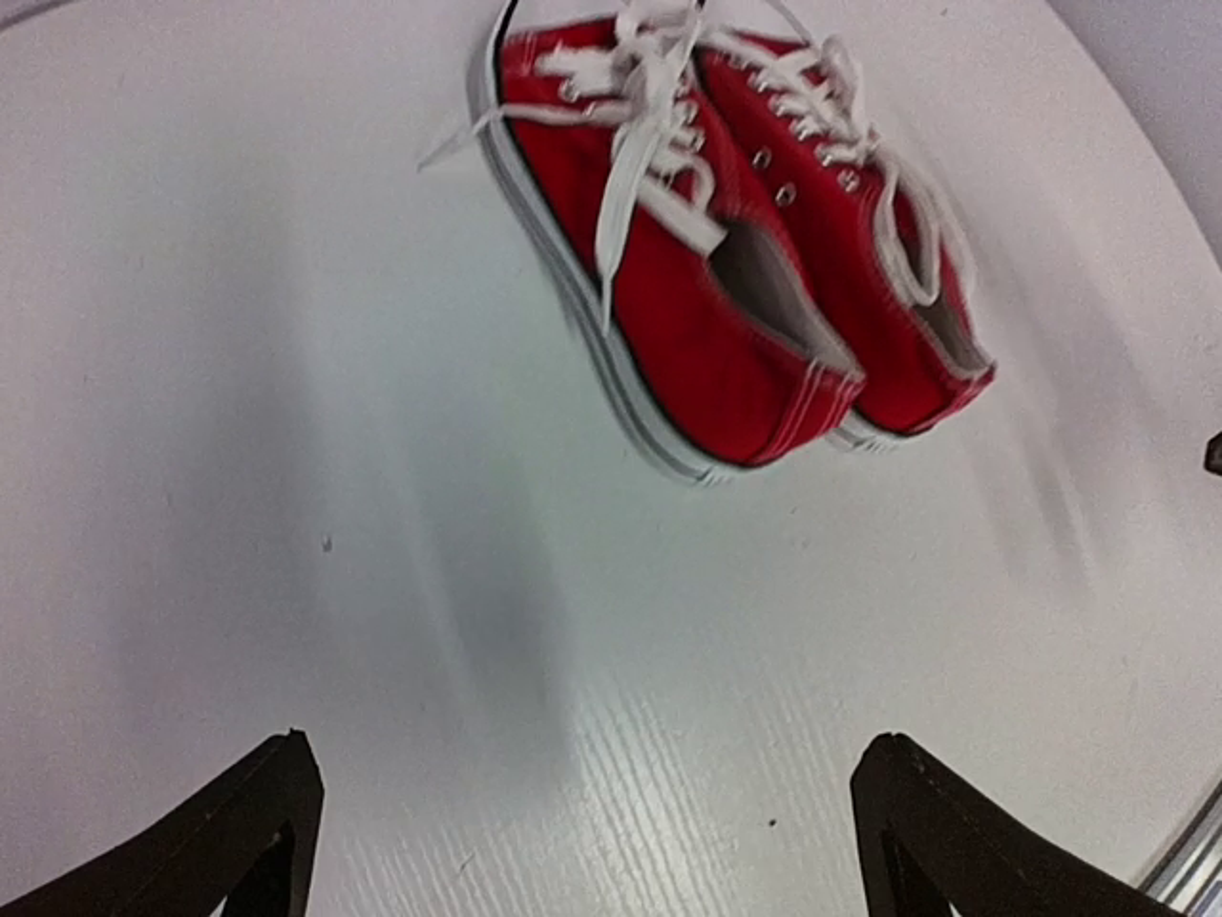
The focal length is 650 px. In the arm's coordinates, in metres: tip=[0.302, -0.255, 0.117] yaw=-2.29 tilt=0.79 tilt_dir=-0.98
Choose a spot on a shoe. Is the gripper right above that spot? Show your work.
Shoe: at (655, 228)
Where the gripper would land: (510, 709)
Gap right in the picture ≈ 0.037 m
Gap up in the picture ≈ 0.153 m
Picture right, in the arm's axes = (cos(yaw), sin(yaw)) = (cos(-2.29), sin(-2.29)) = (-0.659, -0.752)
Picture up, in the arm's axes = (-sin(yaw), cos(yaw)) = (0.752, -0.659)
Move = gap right × picture right + gap up × picture up = 0.037 × (-0.659, -0.752) + 0.153 × (0.752, -0.659) = (0.091, -0.129) m
Target = tip + move = (0.302, -0.255) + (0.091, -0.129) = (0.393, -0.384) m
Length of the move = √(0.091² + (-0.129)²) = 0.158 m
Lined up (within 0.02 m)? 0.158 ≥ 0.02, so no
